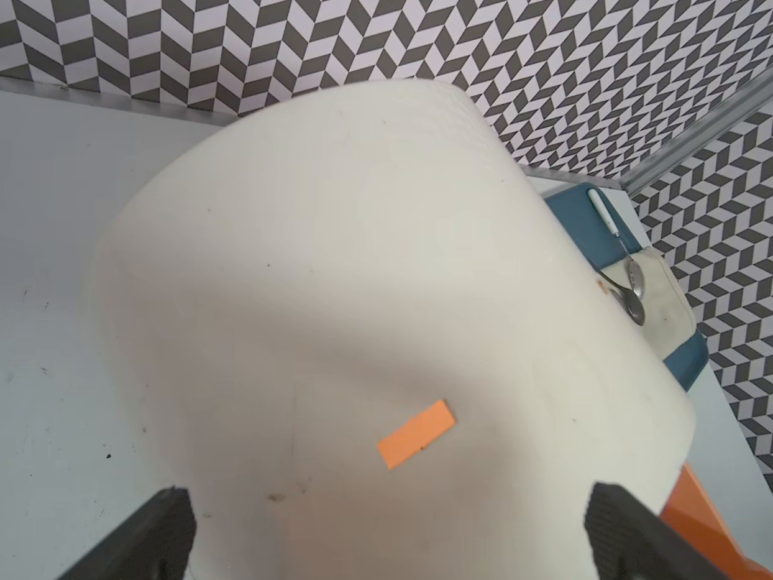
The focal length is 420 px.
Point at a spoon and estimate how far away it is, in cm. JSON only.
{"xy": [634, 271], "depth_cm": 60.1}
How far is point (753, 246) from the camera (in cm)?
63.1
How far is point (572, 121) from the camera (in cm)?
60.4
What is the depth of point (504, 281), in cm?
15.7
